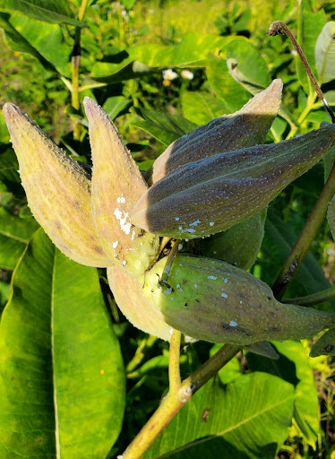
**Edge to edge, how wide is the plant stem near (175, 362), in cm? Leave out the unit.**
0.5

**how wide would u say the dried pod husk near (116, 195) is
I need it in cm. Leave out the unit.**
2.5

**What does the dried pod husk near (116, 195) measure lengthwise, in cm? Leave out the unit.**
8.2

**What's the straight distance from the plant stem near (175, 362) over to the dried pod husk near (116, 195), in cm? Leave out the unit.**
9.5

